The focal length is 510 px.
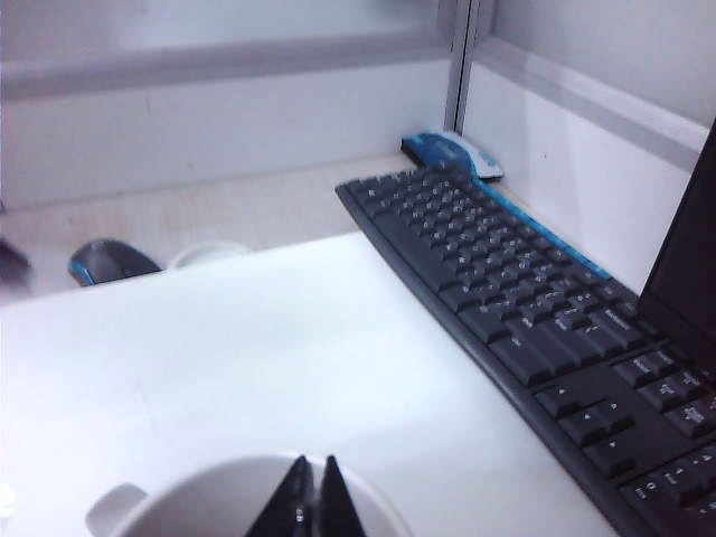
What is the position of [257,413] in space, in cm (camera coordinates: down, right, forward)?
(8.8, -6.4, 30.6)

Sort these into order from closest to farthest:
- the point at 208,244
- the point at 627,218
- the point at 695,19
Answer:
1. the point at 695,19
2. the point at 627,218
3. the point at 208,244

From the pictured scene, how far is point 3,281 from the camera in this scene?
0.489 meters

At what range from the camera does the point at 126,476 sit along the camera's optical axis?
0.272 metres

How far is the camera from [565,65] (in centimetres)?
53.4

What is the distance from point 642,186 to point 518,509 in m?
0.327

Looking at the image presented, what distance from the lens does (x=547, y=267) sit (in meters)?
0.390

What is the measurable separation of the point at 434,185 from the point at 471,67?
26.2cm

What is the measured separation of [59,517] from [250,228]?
14.38 inches

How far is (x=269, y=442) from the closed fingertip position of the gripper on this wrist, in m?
0.209

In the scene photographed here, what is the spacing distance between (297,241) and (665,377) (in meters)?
0.370

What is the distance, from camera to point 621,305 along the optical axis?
353 millimetres

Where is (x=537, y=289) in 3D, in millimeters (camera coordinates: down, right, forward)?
(16, 125, 368)

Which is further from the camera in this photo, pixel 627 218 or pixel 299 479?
pixel 627 218

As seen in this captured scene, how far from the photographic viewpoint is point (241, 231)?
0.572 m

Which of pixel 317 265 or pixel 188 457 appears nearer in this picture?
pixel 188 457

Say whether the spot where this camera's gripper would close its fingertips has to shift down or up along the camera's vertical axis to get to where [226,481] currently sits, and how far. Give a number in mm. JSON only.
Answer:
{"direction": "down", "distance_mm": 25}

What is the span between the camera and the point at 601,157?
49.9 centimetres

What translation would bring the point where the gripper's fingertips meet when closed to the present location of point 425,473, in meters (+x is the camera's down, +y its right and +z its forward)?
(0.075, 0.042, 0.180)

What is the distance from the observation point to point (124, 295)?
15.43 inches

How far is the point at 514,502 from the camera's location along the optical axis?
0.866 feet

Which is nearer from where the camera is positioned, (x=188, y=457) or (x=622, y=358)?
(x=188, y=457)

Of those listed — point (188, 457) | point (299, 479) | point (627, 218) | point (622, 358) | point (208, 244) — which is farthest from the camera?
point (208, 244)

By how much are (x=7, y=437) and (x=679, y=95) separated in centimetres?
53.7

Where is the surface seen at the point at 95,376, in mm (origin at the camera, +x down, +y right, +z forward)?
(70, -172, 327)

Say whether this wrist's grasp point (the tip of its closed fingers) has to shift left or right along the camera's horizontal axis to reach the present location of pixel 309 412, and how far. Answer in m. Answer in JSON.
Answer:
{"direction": "left", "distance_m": 0.024}

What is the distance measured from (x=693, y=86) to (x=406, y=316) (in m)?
0.296
